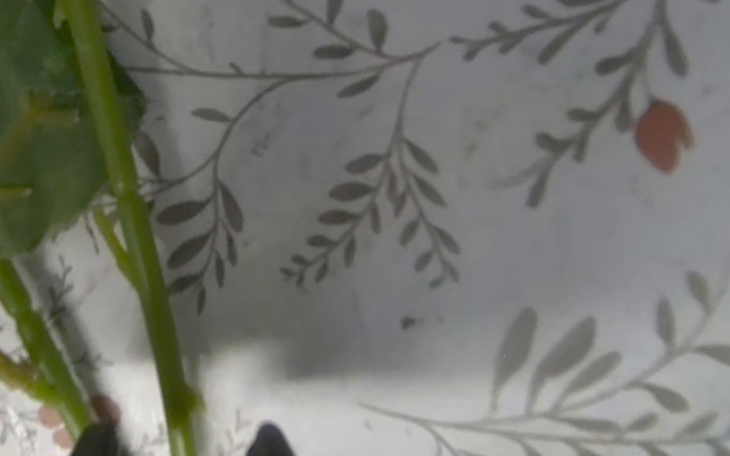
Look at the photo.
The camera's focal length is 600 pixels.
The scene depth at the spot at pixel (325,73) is 9.7 cm.
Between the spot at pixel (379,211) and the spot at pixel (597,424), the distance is 5.1 cm.
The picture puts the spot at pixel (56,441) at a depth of 11.0 cm.
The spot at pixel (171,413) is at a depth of 11.0 cm.
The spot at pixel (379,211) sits 10.6 cm from the camera.
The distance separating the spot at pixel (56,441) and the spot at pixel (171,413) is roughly 2.4 cm.
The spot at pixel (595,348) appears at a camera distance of 12.1 cm.
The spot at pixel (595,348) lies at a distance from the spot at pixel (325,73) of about 6.3 cm.
